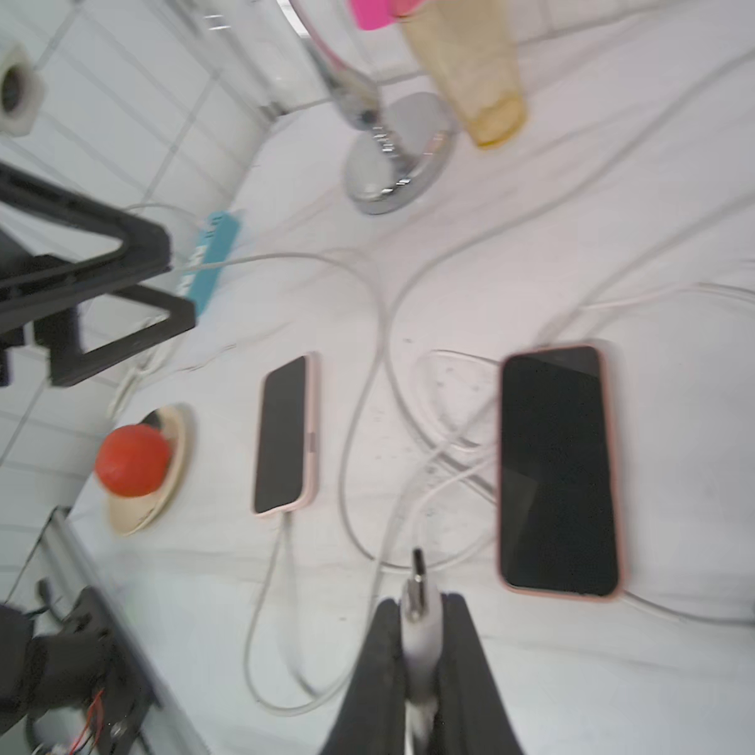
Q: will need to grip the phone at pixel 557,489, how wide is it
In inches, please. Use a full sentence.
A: In reality, the phone at pixel 557,489 is 2.8 in wide.
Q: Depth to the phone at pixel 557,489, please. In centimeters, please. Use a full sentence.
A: Measured from the camera, the phone at pixel 557,489 is 26.8 cm away.
